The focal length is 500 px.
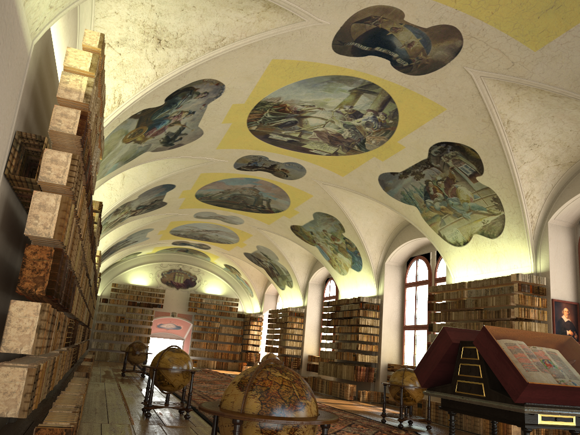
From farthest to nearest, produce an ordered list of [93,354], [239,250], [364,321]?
[239,250]
[93,354]
[364,321]

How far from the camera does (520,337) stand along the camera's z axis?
5.39 m

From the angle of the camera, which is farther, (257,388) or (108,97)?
(108,97)

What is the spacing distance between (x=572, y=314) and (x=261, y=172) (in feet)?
33.8

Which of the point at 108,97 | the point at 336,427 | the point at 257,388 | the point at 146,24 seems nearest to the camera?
the point at 257,388

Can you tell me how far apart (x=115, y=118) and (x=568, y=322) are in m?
11.3

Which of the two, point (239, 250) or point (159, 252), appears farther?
point (159, 252)

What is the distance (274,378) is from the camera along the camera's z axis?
437cm

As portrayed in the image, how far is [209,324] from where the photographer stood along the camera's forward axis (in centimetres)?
3383

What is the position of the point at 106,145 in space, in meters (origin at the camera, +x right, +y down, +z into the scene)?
(-3.79, -1.70, 10.35)

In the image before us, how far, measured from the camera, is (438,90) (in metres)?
11.0

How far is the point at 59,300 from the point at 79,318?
20.6ft

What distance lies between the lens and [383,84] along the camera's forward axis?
36.7 ft

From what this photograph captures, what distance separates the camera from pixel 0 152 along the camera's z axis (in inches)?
173

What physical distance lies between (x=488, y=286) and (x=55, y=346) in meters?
10.7

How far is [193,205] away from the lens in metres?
21.8

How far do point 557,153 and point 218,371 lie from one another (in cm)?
2464

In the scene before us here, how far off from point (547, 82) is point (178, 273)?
93.8 ft

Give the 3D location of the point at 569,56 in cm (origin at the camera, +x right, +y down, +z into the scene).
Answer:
(499, -304, 896)

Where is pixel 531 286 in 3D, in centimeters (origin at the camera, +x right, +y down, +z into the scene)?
(579, 141, 1203)

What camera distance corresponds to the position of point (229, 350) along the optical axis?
33951 mm

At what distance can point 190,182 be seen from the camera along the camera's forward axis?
18.2m

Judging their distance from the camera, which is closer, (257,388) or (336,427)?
(257,388)
